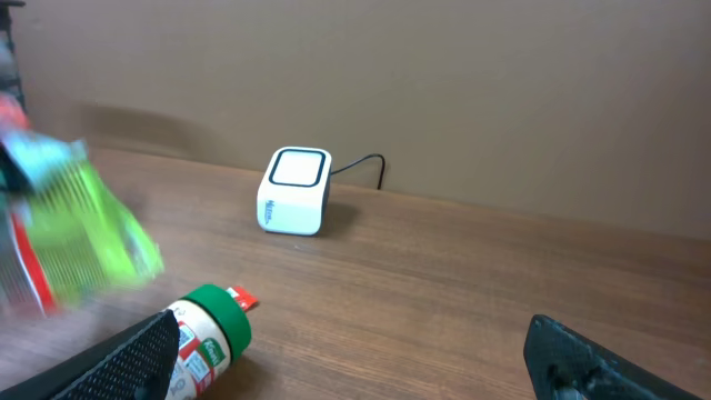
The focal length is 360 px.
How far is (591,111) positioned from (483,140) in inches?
5.93

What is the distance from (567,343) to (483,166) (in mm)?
540

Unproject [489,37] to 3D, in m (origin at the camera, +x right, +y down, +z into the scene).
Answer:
(0.195, -0.230, 0.510)

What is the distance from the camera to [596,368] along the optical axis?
6.8 cm

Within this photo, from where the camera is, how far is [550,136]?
541 millimetres

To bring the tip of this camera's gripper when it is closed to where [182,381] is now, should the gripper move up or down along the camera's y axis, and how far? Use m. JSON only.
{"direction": "down", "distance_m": 0.080}

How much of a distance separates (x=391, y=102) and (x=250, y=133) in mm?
271

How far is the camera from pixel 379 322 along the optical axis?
355 mm

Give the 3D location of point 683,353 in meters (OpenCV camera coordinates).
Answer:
(0.312, 0.146, 0.336)

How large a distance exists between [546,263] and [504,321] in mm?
141

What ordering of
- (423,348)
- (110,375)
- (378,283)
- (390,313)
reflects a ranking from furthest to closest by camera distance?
(378,283) → (390,313) → (423,348) → (110,375)

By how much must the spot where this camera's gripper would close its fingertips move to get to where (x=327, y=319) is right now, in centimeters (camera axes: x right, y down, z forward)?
(-2.4, 8.4, 26.1)

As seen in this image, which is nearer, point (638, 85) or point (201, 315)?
point (201, 315)

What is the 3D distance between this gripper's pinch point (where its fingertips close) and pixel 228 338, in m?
0.195

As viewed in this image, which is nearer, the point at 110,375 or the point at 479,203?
the point at 110,375

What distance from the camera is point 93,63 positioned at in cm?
69.9

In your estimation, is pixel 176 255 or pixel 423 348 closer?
pixel 423 348

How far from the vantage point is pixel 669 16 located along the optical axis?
0.451 meters

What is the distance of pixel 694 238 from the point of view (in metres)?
0.542

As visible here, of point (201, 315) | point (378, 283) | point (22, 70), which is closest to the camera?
point (201, 315)

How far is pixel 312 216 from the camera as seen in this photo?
0.481m

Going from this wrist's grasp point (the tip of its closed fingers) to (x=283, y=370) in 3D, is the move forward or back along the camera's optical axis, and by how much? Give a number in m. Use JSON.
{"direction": "forward", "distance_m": 0.206}

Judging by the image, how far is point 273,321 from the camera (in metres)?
0.350

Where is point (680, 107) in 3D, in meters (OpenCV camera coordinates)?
(0.446, -0.124, 0.485)

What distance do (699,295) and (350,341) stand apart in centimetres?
41.6

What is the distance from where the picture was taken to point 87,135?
77.1 centimetres

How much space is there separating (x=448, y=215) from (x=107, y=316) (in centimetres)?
45.8
